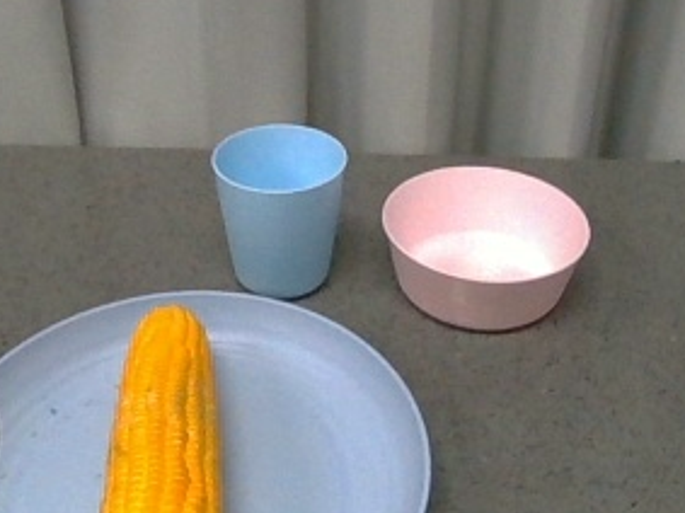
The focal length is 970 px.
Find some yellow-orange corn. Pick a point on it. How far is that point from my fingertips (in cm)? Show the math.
Where the fingertips would meet: at (370, 395), depth ≈ 10.0 cm
Yellow-orange corn: at (160, 453), depth ≈ 40.1 cm
Forward = object depth − fingertip depth = 40.1 − 10.0 = 30.1 cm
Right of the fingertips ≈ -6.4 cm
Down from the fingertips ≈ 9.2 cm
Total distance = √(forward² + right² + down²) = √(30.1² + (-6.4)² + 9.2²) = 32.1 cm
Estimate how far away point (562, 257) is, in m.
0.57
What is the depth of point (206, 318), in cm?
53.0
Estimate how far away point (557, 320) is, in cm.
55.4
